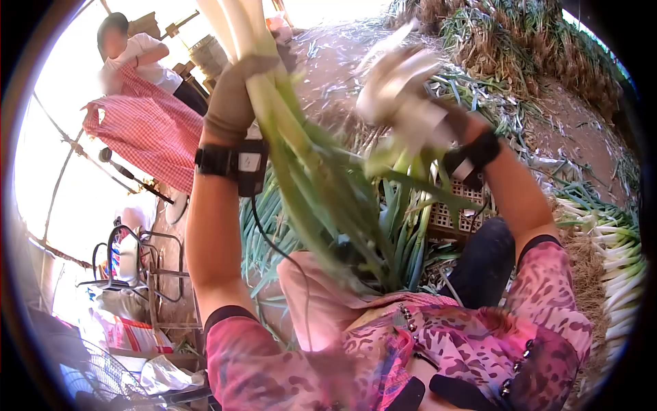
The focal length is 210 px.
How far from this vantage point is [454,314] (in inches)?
9.65

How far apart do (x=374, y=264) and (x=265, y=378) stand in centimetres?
38.5

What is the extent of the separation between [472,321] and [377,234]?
0.305 meters

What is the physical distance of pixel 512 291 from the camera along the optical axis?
0.605 ft

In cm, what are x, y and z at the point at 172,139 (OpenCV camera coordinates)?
(-70.6, -29.6, 68.8)

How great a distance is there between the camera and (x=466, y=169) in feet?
0.792

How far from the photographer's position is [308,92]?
1.869 meters

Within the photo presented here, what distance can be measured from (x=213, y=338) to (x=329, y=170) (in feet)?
0.944

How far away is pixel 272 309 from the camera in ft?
3.444

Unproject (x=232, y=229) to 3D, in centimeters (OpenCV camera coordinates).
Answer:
(-12.6, 2.7, 24.2)

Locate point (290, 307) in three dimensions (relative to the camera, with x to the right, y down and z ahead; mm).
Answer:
(-119, 284, 539)

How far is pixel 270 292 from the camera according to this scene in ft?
3.519

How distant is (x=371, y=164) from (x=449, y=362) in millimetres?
283

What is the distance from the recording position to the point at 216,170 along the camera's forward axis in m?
0.217

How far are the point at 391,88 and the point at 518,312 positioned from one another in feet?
1.030

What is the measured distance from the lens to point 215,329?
0.559ft

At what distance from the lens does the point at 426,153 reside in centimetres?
31.6

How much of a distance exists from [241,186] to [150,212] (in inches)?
108.02
